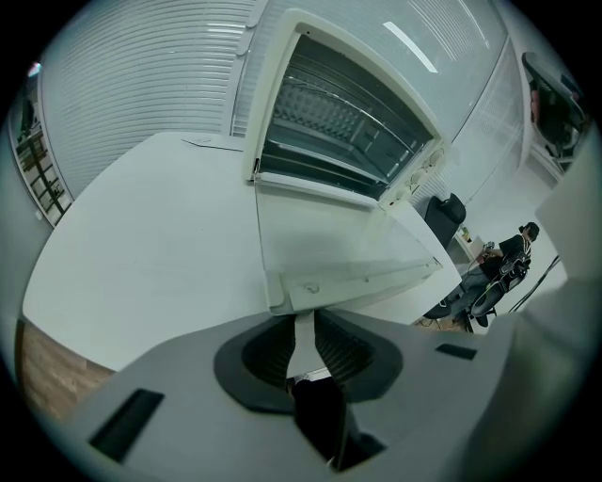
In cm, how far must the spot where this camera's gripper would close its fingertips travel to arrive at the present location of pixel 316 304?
1.9

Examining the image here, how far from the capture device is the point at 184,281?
0.382ft

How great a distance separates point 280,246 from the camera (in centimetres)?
16.8

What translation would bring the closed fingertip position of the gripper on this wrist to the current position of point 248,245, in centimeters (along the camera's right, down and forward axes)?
(-7.3, -4.6, 5.9)

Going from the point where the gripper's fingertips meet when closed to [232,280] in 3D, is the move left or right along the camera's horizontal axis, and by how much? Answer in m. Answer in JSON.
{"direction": "left", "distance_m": 0.080}

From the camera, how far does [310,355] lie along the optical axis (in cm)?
11.2

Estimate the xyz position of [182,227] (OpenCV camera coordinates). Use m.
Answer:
(-0.152, -0.016, 0.149)

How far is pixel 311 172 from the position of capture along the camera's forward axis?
296 mm

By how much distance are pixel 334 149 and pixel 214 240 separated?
14.86 inches

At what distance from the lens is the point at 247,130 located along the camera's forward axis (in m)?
0.162

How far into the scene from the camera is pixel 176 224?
5.82 inches

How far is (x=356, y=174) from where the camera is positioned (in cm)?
32.6

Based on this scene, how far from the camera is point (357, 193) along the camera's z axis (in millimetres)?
342

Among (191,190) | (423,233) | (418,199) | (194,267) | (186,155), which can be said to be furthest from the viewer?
(418,199)

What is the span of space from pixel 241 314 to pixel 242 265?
0.054 meters

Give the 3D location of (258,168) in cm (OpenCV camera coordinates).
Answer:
(-7.1, -11.8, 21.4)

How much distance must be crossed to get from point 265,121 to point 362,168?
228 mm

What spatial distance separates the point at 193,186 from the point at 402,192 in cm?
45.3

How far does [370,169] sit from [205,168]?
375 mm

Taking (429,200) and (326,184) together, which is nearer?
(326,184)

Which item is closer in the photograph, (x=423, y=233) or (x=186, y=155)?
(x=186, y=155)

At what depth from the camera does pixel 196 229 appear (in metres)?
0.155

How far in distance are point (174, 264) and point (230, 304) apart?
0.254 feet

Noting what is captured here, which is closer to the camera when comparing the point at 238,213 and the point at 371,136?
the point at 238,213

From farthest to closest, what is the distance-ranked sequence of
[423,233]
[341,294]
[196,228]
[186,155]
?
1. [423,233]
2. [186,155]
3. [196,228]
4. [341,294]

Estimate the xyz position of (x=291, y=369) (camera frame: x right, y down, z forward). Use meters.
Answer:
(-0.009, 0.115, 0.099)
